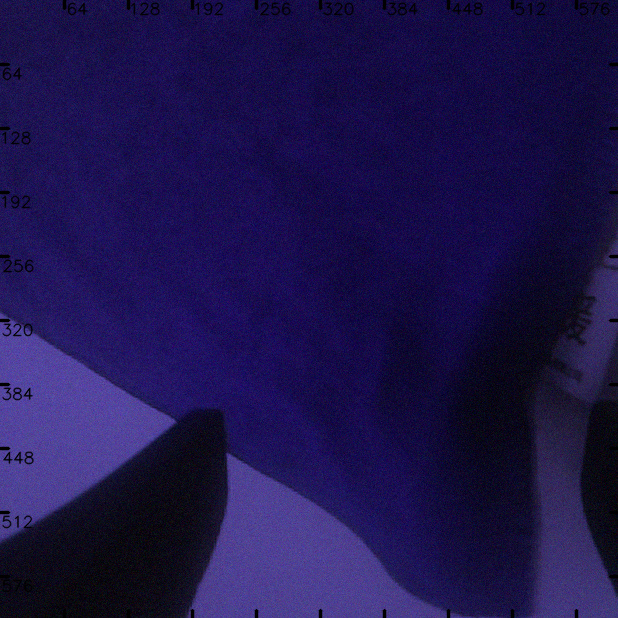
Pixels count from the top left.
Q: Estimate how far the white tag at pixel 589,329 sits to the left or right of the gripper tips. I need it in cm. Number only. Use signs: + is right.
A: 3.1
